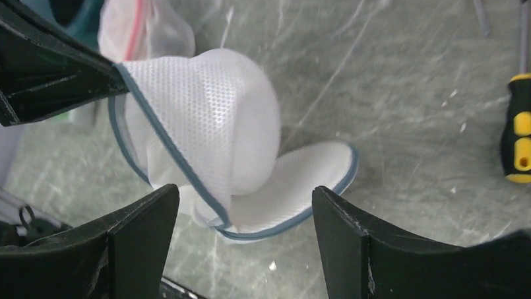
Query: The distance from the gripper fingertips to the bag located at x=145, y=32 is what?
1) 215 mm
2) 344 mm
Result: 2
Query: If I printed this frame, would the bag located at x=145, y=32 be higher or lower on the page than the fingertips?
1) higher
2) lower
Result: 1
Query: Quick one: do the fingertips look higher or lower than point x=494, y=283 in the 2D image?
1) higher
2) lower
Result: 1
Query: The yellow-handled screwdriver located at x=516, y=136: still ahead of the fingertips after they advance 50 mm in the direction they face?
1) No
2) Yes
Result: 2
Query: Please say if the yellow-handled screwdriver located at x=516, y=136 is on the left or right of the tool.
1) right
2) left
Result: 1
